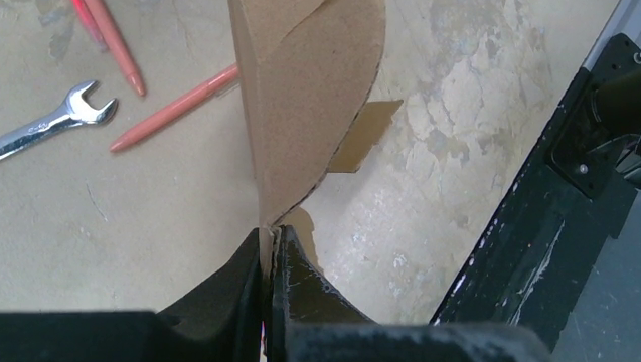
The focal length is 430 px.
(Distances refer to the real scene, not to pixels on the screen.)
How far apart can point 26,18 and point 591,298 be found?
1.807 feet

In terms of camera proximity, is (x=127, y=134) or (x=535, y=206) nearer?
(x=127, y=134)

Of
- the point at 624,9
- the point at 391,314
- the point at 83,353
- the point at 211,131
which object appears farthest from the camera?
the point at 624,9

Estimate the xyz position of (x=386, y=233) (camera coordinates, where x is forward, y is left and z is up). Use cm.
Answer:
(37.9, -5.6, -4.5)

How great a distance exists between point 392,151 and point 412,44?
110 mm

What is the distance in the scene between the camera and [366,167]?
15.02 inches

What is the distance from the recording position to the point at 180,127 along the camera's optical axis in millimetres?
331

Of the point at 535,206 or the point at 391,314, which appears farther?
the point at 535,206

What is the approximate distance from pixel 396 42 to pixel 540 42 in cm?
17.9

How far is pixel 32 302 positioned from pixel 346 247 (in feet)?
0.760

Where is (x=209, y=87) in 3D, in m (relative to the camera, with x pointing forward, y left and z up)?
(0.335, 0.088, 0.074)

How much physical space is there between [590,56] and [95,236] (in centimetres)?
53.5

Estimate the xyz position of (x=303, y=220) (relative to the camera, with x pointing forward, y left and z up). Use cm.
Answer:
(35.5, 1.5, -3.2)

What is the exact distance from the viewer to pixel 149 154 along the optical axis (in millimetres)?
321

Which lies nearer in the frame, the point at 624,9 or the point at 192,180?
the point at 192,180

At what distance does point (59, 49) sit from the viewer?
1.013ft

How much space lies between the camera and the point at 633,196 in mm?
475

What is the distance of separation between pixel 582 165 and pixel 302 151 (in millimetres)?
427

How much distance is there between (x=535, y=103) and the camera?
459mm

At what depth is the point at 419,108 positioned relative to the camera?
40.9cm

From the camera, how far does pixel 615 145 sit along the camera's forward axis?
456 millimetres

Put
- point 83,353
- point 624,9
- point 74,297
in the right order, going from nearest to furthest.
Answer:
point 83,353 → point 74,297 → point 624,9

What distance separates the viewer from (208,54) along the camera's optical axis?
1.139 ft
